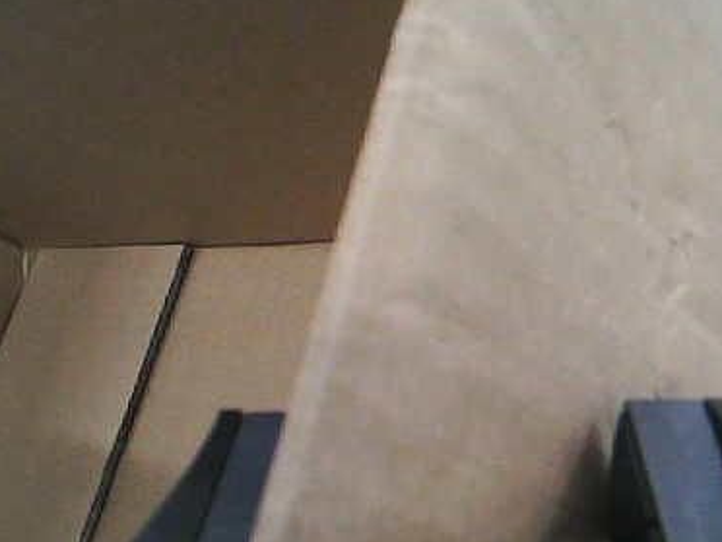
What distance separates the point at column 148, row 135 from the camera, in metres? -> 0.340 m.
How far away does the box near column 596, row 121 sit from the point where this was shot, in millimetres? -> It's 107 mm away.
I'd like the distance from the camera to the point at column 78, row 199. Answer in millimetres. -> The point at column 78, row 199 sits about 409 mm away.
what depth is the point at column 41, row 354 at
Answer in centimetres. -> 44.4 cm, roughly.
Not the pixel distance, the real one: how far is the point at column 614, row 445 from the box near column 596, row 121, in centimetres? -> approx 3.6 cm
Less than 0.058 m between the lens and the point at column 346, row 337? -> no
